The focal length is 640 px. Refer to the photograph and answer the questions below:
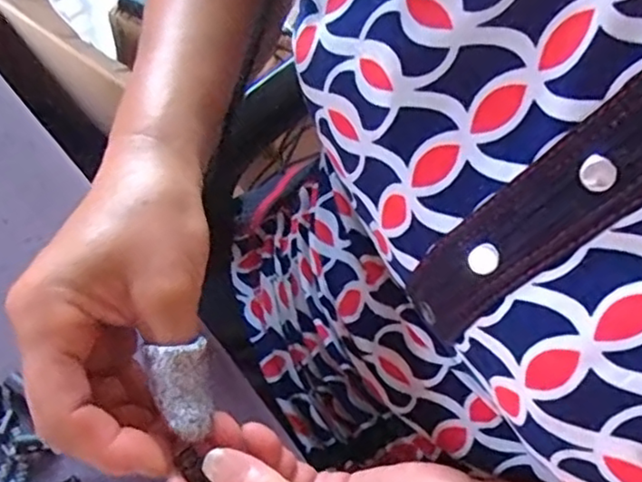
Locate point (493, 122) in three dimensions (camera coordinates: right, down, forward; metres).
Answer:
(0.056, -0.038, 0.216)

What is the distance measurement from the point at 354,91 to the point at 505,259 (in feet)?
0.277

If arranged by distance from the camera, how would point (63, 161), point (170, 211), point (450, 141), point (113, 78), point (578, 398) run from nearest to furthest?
point (578, 398) → point (450, 141) → point (170, 211) → point (63, 161) → point (113, 78)

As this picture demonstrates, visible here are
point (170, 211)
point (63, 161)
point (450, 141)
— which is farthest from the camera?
point (63, 161)

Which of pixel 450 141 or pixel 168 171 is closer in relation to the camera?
pixel 450 141

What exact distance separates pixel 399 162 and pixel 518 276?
5.9 cm

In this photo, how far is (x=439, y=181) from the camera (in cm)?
22.9

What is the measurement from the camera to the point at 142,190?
0.250 meters

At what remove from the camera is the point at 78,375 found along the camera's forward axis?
0.227 metres

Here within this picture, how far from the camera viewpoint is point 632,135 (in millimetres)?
186

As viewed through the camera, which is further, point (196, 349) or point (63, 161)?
point (63, 161)

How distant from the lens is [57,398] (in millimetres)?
219

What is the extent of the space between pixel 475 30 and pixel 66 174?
0.241m

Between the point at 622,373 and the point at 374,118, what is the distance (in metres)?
0.118

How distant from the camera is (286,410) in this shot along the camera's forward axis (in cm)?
39.9

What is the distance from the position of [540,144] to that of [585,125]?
0.015 meters

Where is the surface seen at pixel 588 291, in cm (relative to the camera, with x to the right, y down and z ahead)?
(8.0, 1.5, 19.8)

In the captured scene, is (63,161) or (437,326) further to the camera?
(63,161)

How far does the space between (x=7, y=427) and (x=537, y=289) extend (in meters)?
0.241

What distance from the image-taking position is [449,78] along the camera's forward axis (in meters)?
0.220

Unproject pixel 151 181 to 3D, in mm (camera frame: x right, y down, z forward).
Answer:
(-67, -24, 253)

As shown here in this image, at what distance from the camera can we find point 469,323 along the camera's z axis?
0.228m

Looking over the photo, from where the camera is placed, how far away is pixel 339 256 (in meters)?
0.324
